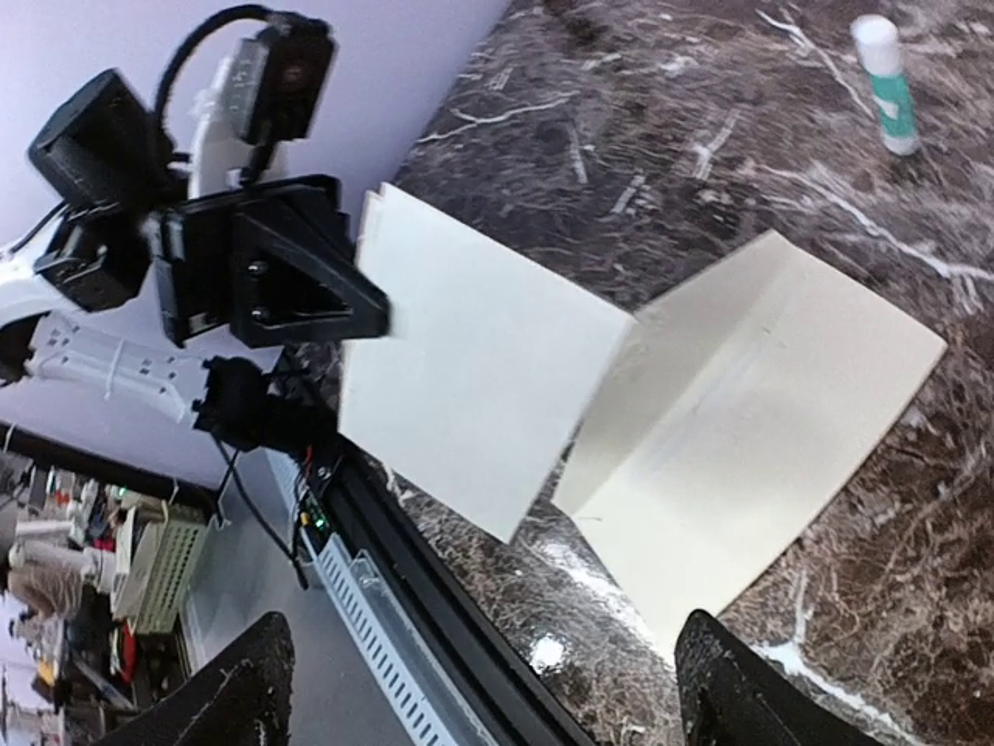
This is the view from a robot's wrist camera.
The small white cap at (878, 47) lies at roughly 18.0 centimeters from the camera.
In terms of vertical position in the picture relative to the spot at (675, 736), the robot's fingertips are further up.
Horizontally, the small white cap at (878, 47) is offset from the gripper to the right.
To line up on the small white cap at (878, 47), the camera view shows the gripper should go up.
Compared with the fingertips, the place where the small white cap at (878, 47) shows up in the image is higher.
